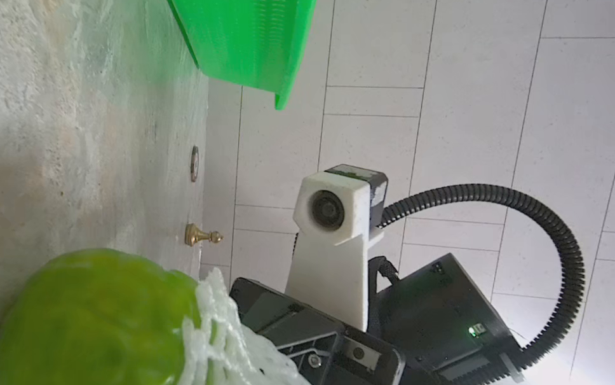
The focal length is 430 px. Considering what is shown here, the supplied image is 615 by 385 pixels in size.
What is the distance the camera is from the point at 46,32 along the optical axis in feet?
0.410

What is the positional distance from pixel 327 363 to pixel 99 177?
164mm

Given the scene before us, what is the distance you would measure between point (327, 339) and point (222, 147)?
17.30 inches

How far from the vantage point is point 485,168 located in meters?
0.695

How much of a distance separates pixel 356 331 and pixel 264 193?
419mm

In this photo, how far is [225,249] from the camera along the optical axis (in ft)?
2.236

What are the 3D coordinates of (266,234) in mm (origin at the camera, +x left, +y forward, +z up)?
(69, 683, -63)

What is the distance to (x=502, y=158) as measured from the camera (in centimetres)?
69.5

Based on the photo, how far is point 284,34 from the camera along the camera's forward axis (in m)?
0.293

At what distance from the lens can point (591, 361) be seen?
754mm

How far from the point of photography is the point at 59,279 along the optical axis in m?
0.106

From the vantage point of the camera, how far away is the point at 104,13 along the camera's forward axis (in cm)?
17.7

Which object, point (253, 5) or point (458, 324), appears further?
point (458, 324)

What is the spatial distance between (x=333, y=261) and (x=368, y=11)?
45.7 cm

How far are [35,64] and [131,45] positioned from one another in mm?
105

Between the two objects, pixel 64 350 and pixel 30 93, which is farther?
pixel 30 93

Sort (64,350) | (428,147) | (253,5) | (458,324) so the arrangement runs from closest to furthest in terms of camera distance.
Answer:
(64,350) < (253,5) < (458,324) < (428,147)

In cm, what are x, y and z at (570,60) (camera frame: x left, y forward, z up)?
(-31.3, 67.8, 15.6)

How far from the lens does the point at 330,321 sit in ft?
0.860

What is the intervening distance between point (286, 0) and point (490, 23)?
1.612 feet

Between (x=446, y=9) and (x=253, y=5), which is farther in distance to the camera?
(x=446, y=9)

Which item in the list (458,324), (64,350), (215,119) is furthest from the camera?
(215,119)

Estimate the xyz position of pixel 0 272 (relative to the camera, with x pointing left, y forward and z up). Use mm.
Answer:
(90, 106, -22)
